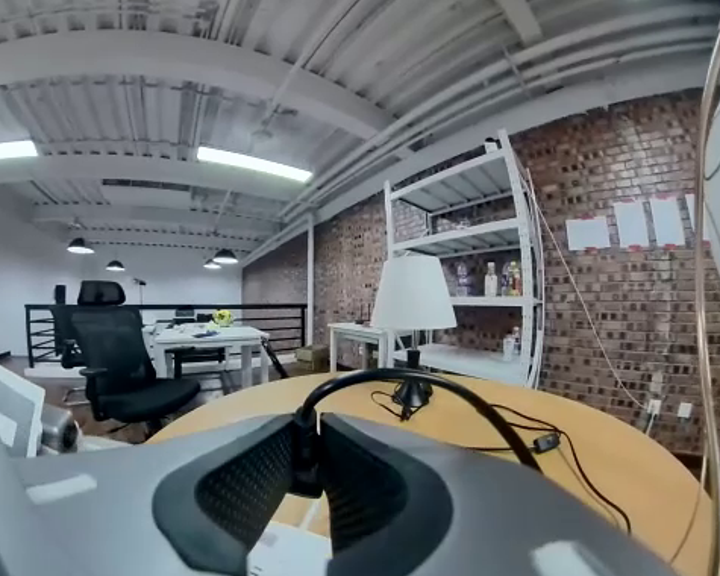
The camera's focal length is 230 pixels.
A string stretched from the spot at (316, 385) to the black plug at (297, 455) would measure 57.1cm.
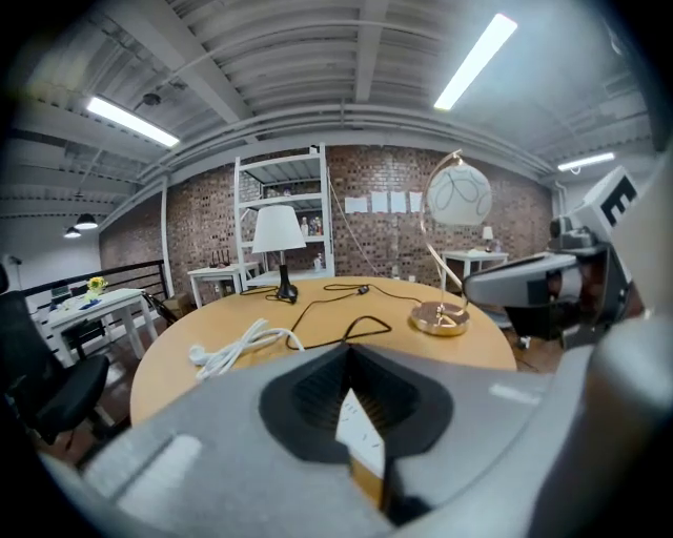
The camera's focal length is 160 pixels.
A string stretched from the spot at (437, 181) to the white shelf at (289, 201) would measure 135.0cm.
